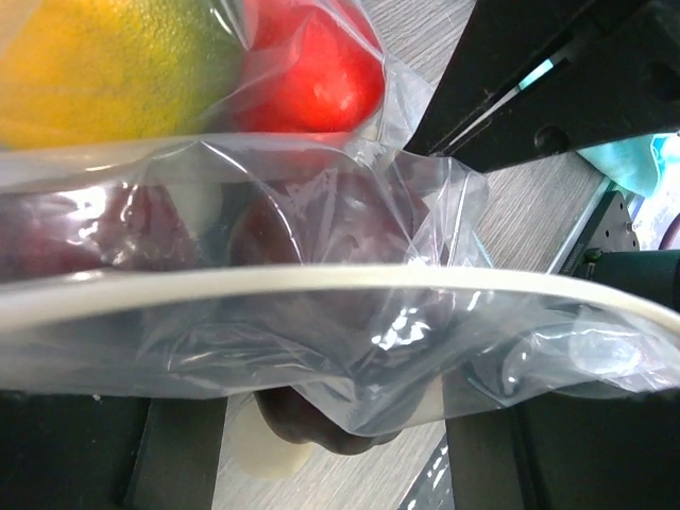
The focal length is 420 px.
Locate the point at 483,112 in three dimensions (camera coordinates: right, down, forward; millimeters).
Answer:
(39, -39, 111)

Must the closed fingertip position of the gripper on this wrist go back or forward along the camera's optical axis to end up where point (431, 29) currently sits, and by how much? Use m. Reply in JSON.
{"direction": "forward", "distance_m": 0.082}

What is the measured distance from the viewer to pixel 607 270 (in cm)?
29.3

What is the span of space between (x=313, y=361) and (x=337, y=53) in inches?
3.64

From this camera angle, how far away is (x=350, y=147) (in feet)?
0.425

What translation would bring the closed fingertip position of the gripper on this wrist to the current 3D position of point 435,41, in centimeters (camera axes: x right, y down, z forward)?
(5.6, -13.8, 8.3)

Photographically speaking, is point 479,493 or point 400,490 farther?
point 400,490

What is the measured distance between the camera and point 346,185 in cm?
12.4

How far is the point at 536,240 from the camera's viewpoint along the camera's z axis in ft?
0.949

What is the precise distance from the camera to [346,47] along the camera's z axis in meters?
0.130

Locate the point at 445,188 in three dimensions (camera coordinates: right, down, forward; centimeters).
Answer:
(3.4, -2.2, 13.4)

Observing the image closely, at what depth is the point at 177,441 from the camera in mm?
90

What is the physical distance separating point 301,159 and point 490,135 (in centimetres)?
5.3

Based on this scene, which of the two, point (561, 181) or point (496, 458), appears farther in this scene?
point (561, 181)

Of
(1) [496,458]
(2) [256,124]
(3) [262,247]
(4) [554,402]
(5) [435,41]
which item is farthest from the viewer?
(5) [435,41]

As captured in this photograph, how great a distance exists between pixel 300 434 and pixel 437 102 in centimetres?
10.6

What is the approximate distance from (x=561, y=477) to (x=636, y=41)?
7.1 cm

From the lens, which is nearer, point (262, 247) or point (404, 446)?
point (262, 247)

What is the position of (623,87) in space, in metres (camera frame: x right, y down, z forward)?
(0.052, -0.031, 0.075)

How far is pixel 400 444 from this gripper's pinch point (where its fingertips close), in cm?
10.0

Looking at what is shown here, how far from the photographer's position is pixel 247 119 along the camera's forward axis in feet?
0.434

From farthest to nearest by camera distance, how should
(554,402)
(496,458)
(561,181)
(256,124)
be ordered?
(561,181)
(256,124)
(496,458)
(554,402)

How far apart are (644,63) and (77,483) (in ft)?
0.366

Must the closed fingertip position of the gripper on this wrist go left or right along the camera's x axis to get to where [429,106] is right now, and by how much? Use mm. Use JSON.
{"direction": "right", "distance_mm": 29}

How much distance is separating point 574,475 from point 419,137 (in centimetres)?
10.0

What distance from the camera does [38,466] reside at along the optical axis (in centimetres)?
5.3

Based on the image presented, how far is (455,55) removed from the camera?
0.106 m
